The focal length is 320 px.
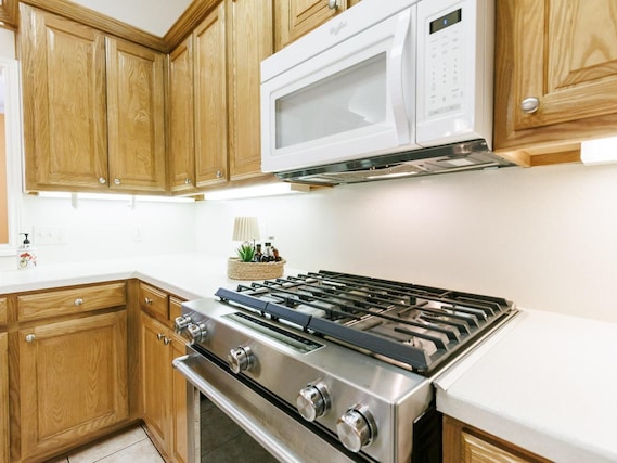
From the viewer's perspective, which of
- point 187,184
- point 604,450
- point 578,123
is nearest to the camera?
point 604,450

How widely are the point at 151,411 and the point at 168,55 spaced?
2.14m

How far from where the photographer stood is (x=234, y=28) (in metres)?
1.50

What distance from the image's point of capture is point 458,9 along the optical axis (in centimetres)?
71

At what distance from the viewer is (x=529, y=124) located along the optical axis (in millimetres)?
718

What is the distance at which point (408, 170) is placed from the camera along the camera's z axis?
108 cm

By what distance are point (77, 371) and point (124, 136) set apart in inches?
53.4

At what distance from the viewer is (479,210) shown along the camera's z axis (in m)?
1.06

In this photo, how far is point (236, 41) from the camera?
1.48m

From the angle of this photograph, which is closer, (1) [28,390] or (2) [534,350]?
(2) [534,350]

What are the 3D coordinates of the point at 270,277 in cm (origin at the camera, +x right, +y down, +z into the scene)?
(-18, 21, 148)

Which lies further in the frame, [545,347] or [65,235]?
[65,235]

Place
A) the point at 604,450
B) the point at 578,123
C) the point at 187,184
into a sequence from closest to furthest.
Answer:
1. the point at 604,450
2. the point at 578,123
3. the point at 187,184

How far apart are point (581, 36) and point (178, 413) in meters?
1.78

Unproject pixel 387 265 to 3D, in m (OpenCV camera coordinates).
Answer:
(0.32, 0.14, 1.31)

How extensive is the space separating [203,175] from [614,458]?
5.84 ft

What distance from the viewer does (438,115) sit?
29.3 inches

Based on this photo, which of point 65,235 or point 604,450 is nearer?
point 604,450

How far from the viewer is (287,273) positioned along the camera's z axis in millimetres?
1619

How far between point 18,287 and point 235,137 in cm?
122

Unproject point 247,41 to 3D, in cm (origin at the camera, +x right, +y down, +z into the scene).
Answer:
(-27, -84, 141)

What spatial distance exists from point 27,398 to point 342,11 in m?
2.14

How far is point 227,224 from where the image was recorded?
2.20m
